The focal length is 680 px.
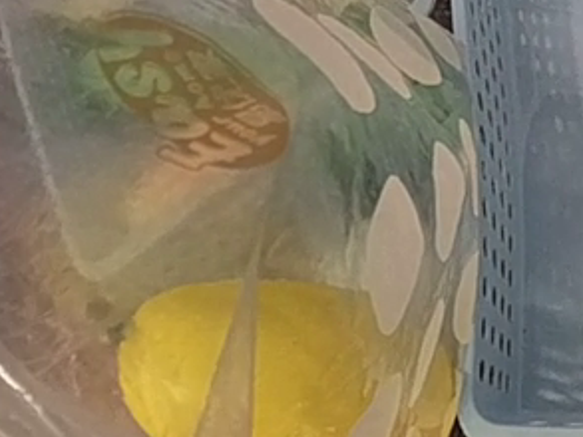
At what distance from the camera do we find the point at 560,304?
28.5 centimetres

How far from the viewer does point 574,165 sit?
30.2 centimetres

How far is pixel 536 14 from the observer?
1.092ft

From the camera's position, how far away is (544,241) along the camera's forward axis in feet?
0.977

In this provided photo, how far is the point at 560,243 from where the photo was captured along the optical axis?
29.3 cm

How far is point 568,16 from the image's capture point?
1.066 ft

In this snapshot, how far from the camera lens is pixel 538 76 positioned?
0.323 m

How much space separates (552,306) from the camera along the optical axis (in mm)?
286

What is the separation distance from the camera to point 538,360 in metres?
0.281
